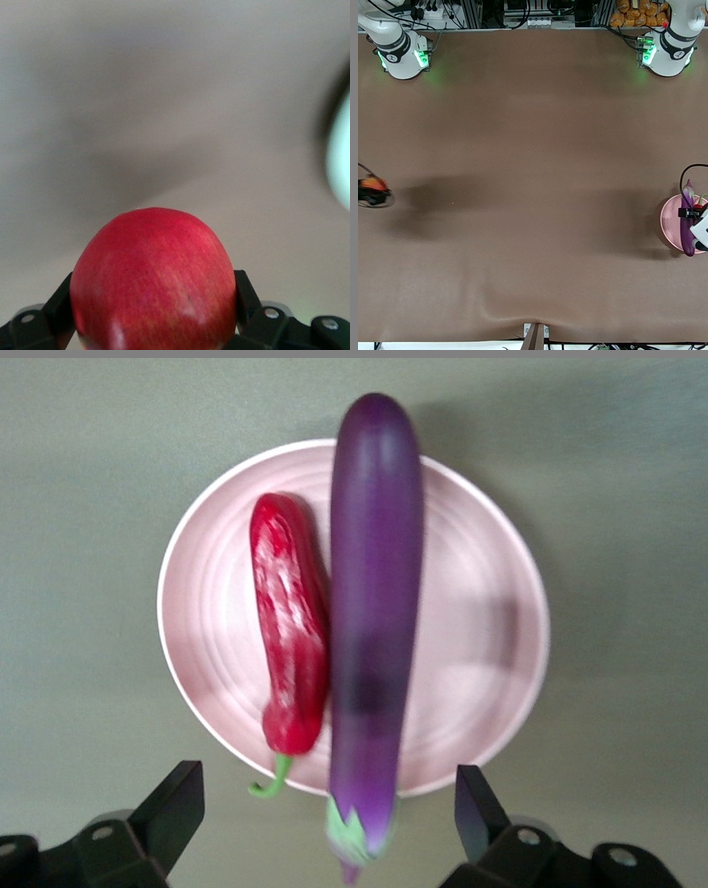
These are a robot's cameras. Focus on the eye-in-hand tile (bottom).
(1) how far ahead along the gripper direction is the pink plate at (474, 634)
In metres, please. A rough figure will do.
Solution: It's 0.07 metres.
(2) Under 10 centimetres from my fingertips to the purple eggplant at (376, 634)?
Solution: yes
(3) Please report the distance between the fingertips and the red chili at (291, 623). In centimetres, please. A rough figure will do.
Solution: Approximately 8 centimetres.
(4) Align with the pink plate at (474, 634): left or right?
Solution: Looks like right.
